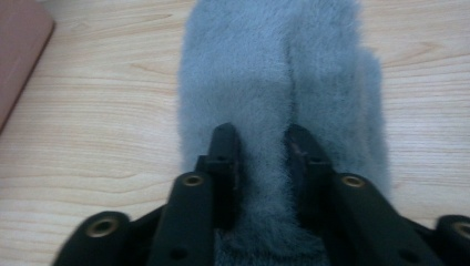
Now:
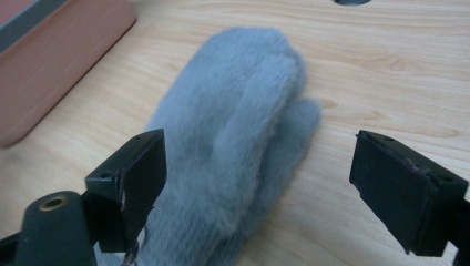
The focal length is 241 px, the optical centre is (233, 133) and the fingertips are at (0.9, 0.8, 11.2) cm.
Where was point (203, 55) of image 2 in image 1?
[210, 29]
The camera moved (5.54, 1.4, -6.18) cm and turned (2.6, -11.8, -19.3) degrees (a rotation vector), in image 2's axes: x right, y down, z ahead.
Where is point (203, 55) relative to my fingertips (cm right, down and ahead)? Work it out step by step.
Same point in image 1: (210, 29)
Lens distortion: small
With the camera's turn undone = (210, 29) rotated by (-2.6, 11.8, 19.3) degrees = (293, 47)
Shift in x = 293 - 203 = 90 px
Pixels from centre = 293 - 233 = 60 px
Depth = (focal length · move right - pixels from centre · move ahead) / shift = (241 · 5.54 - 60 · (-6.18)) / 90 = (1335.14 - (-370.8)) / 90 = 1705.94 / 90 = 19.0 cm
Right of the camera = (x - centre x) · depth / focal length = (203 - 233) · 19.0 / 241 = -2.4 cm
Down from the camera = (y - centre y) · depth / focal length = (55 - 133) · 19.0 / 241 = -6.1 cm
From the fingertips = (right, down, depth) - fingertips = (-2.4, -6.1, 19.0) - (0.9, 0.8, 11.2) = (-3.3, -6.9, 7.8) cm
Between the fingers? no
